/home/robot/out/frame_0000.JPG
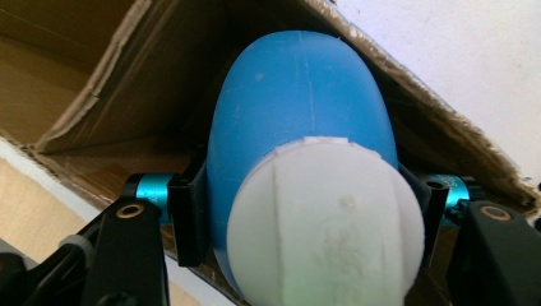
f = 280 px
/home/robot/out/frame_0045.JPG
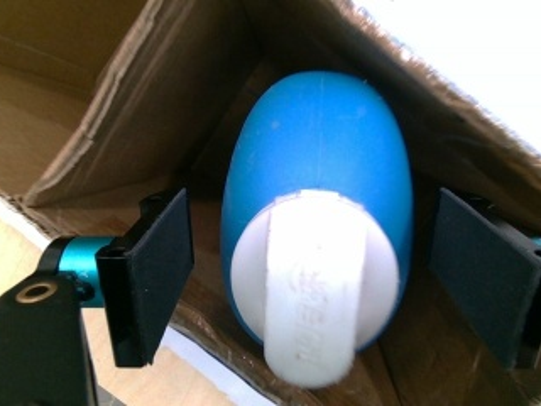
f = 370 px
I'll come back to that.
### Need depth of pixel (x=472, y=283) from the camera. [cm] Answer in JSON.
{"estimate_cm": 8.2}

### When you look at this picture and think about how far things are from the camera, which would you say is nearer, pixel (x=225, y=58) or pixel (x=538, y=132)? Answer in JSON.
{"estimate": "pixel (x=225, y=58)"}

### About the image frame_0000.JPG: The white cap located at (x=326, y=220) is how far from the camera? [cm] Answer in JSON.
{"estimate_cm": 5.7}

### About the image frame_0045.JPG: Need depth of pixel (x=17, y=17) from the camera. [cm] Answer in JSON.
{"estimate_cm": 19.6}

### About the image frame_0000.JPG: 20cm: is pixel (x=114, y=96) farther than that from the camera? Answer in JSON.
{"estimate": false}

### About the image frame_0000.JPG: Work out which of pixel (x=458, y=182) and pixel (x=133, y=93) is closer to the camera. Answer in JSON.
{"estimate": "pixel (x=458, y=182)"}

